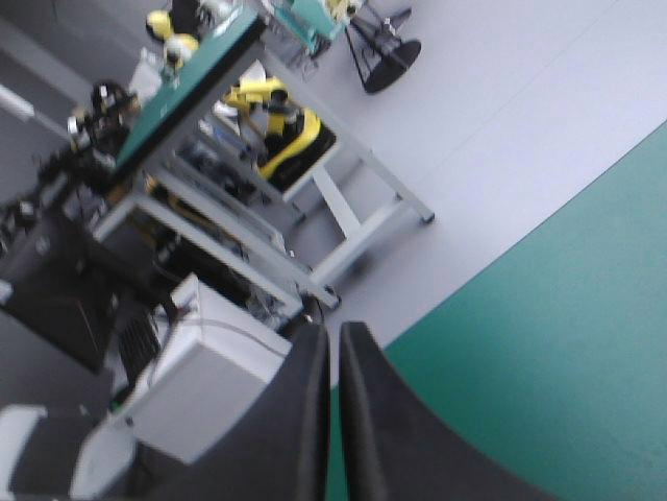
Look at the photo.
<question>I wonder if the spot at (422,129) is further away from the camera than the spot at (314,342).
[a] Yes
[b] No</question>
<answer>a</answer>
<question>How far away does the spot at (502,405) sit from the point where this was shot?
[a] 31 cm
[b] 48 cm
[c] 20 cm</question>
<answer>b</answer>
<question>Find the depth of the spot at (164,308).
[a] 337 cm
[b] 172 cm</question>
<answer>b</answer>
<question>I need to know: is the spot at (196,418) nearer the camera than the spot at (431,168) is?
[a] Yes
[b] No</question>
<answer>a</answer>
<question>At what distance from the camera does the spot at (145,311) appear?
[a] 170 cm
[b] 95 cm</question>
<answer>a</answer>
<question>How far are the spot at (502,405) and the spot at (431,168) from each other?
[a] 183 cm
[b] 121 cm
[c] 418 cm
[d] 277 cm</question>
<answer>a</answer>
